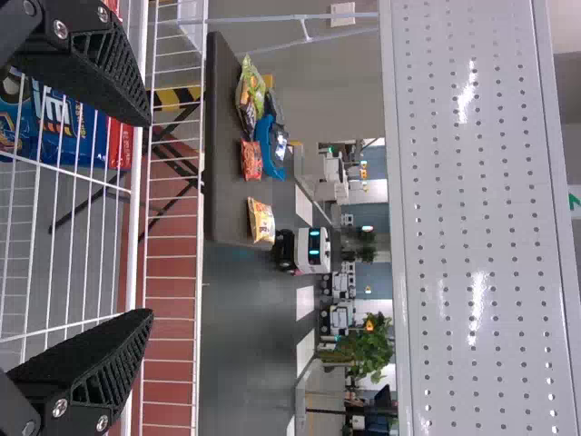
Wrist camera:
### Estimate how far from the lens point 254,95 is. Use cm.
153.1 centimetres

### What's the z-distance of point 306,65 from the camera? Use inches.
69.7 inches

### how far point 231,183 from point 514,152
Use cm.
106.3 centimetres

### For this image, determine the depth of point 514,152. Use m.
0.400 metres

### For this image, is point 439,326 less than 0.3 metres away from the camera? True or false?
false

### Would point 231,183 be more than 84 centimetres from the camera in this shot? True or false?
true

